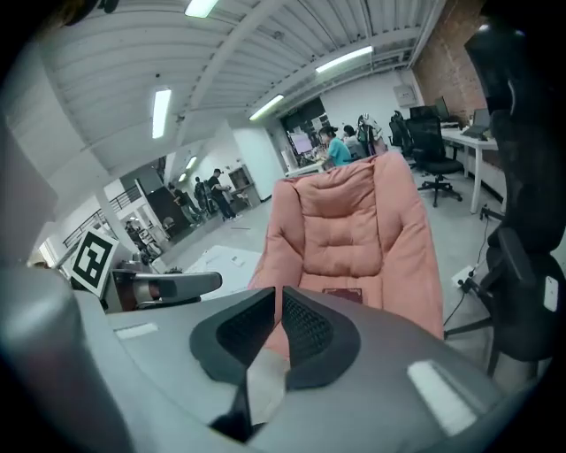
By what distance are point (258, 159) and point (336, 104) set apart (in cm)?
307.0

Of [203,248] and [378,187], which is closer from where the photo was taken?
[378,187]

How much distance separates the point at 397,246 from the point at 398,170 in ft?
0.906

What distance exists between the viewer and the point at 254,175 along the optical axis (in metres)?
3.863

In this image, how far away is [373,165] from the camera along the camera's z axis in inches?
18.81

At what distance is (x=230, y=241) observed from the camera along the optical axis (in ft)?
8.515

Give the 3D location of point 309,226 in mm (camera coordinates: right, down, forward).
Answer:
(146, 22, 646)

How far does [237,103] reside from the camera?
271.6 centimetres

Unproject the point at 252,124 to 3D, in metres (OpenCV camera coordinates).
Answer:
(-0.892, -3.149, 3.760)

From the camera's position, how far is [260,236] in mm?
2238

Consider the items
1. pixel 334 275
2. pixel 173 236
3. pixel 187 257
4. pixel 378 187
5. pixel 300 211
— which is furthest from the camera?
pixel 173 236

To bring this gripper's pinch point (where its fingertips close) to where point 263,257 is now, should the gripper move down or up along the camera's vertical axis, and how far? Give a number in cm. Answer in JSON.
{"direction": "down", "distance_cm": 10.2}

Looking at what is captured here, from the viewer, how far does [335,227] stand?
591 mm

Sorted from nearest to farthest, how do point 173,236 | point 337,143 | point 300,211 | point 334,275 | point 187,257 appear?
point 334,275 → point 300,211 → point 337,143 → point 187,257 → point 173,236

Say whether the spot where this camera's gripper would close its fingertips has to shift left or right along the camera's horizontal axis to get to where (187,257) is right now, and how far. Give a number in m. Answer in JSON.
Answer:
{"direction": "left", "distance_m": 2.175}

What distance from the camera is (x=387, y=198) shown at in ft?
1.365

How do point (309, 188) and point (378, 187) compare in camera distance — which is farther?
point (309, 188)

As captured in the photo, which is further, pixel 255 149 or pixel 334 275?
pixel 255 149

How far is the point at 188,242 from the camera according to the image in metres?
3.300

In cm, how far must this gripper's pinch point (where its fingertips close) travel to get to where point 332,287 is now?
51.9

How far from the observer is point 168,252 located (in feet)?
9.499

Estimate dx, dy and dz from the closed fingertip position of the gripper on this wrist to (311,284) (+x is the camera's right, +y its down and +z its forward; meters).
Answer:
(0.146, 0.223, 0.442)

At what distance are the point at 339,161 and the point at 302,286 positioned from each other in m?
1.780

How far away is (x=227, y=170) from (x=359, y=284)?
4639 mm

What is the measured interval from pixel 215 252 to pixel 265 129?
179.46 inches

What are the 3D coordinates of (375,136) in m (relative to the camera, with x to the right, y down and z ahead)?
(1.238, -1.102, 1.358)

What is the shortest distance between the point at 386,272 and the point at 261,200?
13.029 feet
